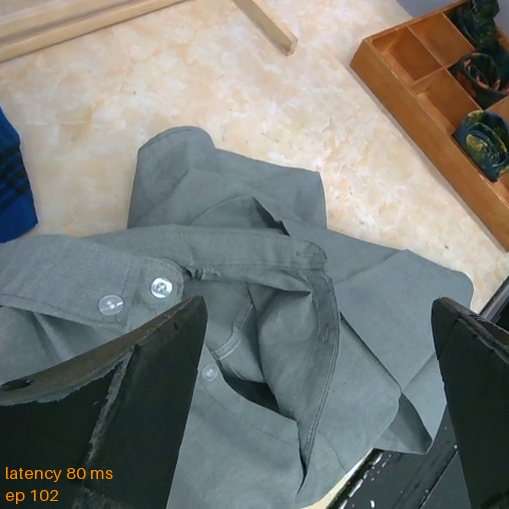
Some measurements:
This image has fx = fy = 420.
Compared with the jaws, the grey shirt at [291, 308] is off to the left.
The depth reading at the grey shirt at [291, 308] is 0.363 metres.
